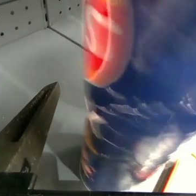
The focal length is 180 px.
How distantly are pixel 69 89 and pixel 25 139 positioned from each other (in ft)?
0.535

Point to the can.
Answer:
(158,81)

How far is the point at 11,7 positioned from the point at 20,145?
0.229 meters

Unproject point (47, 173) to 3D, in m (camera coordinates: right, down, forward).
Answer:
(-0.049, 0.073, 0.176)

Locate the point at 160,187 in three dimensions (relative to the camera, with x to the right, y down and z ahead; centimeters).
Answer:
(6.5, 9.2, 17.6)

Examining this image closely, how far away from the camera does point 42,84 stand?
0.797 ft

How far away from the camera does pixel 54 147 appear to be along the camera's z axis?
0.192 metres

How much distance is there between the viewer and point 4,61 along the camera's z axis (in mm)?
255

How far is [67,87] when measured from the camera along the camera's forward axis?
24.6 centimetres

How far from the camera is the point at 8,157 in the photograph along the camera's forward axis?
0.076 meters

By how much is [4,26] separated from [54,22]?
0.271 ft

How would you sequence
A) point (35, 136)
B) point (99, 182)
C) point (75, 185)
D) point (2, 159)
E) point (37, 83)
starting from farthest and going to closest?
point (37, 83) → point (75, 185) → point (99, 182) → point (35, 136) → point (2, 159)

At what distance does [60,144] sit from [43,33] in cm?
19.5

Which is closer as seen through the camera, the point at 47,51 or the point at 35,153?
the point at 35,153

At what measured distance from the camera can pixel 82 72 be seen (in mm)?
267

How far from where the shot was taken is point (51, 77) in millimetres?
253

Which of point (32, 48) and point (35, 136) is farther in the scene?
point (32, 48)

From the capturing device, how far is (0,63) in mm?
252
